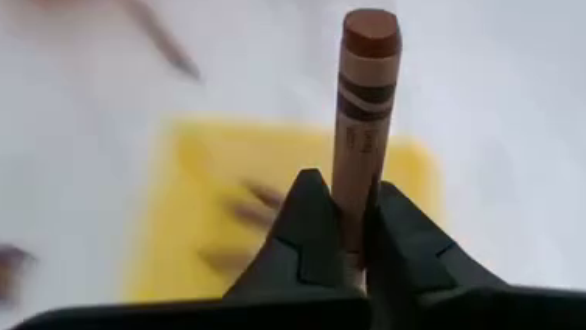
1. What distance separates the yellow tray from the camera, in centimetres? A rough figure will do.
31
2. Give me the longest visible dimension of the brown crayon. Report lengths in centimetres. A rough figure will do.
4
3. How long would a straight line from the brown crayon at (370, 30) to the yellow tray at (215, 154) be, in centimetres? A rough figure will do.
25
